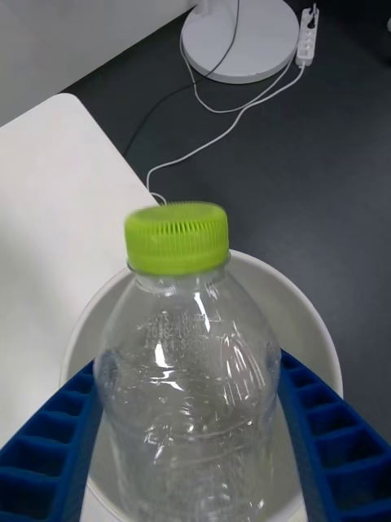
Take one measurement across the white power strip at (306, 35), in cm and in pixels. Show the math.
Real span ≈ 7.6 cm
Endpoints: (299, 35), (315, 37)
Span in the image = √((315 − 299)² + (37 − 35)²) = 16 px
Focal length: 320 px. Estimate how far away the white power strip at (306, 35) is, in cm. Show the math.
Distance from the camera = focal length × real span / span in the image = 320 × 7.6 / 16 = 152.0 cm
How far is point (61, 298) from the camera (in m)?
0.498
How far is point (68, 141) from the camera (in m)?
0.583
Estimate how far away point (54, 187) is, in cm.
55.7
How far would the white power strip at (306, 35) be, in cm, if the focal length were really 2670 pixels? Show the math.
Distance from the camera = focal length × real span / span in the image = 2670 × 7.6 / 16 = 1268.2 cm
